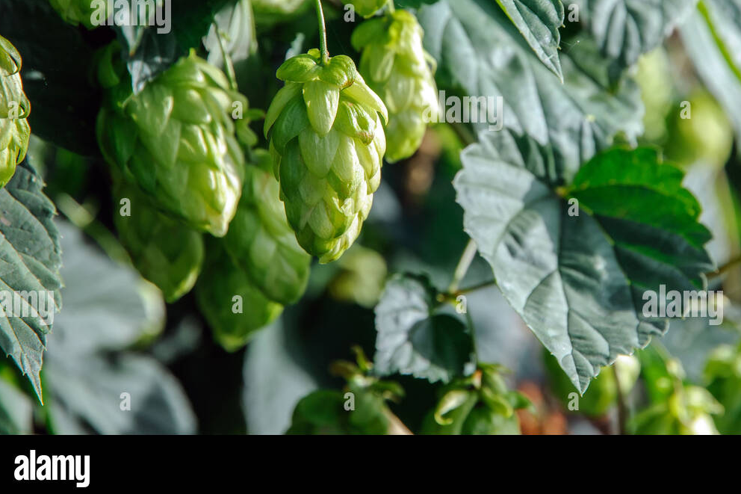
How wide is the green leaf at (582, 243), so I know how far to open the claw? 5 centimetres
